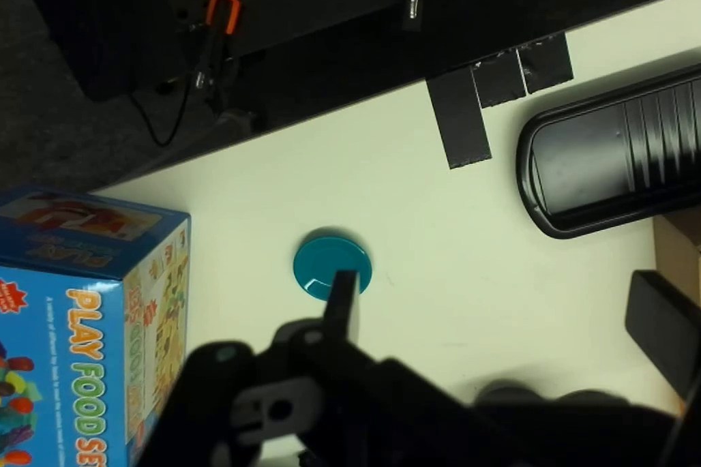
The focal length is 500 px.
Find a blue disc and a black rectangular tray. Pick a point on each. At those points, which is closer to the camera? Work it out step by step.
Blue disc: pixel (328, 260), depth: about 62.5 cm
Black rectangular tray: pixel (584, 161), depth: about 56.4 cm
Depths: 56.4 < 62.5
Closer: black rectangular tray
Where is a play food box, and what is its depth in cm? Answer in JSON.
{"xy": [43, 359], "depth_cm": 51.6}
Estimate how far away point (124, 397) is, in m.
0.54
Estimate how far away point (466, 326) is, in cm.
66.4
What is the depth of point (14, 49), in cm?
146.3
